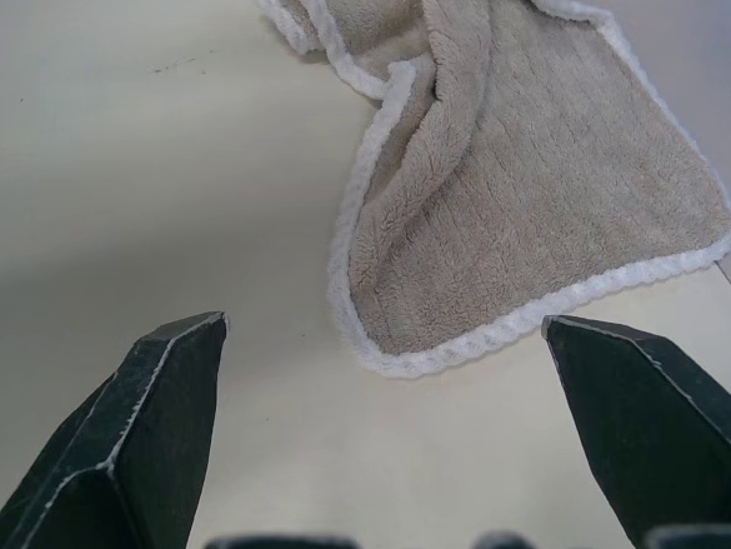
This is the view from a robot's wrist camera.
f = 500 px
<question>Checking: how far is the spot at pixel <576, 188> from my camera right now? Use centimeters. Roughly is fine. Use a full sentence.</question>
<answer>The camera is separated from the spot at pixel <576, 188> by 24 cm.</answer>
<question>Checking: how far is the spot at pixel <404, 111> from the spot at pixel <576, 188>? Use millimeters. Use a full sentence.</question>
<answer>The straight-line distance between the spot at pixel <404, 111> and the spot at pixel <576, 188> is 94 mm.</answer>
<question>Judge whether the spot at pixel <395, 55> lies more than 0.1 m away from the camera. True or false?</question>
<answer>true</answer>
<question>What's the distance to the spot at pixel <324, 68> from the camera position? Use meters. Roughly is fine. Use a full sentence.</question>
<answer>In camera coordinates, the spot at pixel <324, 68> has a depth of 0.23 m.</answer>
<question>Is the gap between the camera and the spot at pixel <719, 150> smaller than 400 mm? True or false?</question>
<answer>true</answer>
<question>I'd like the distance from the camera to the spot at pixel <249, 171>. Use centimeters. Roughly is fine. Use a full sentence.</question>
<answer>The spot at pixel <249, 171> has a depth from the camera of 21 cm.</answer>
